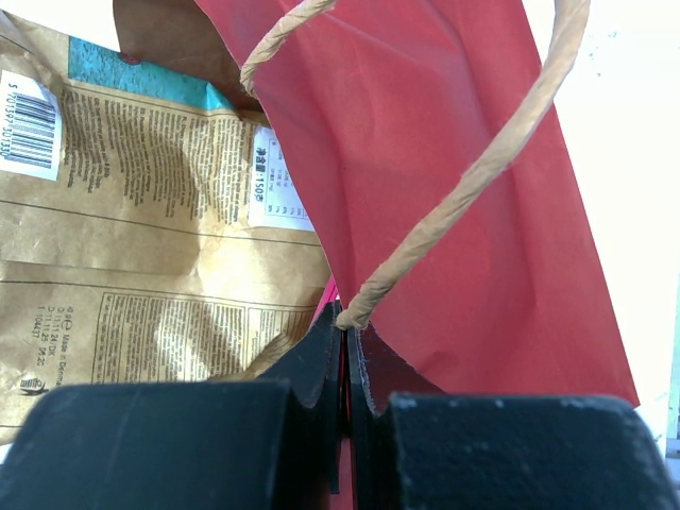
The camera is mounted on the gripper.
The spot at pixel (19,241) appears at a camera distance of 19 cm.
The spot at pixel (258,156) lies at a distance from the spot at pixel (19,241) of about 12 cm.
The image puts the spot at pixel (258,156) at a depth of 24 cm.
Relative to the camera, the spot at pixel (302,286) sits at a depth of 24 cm.
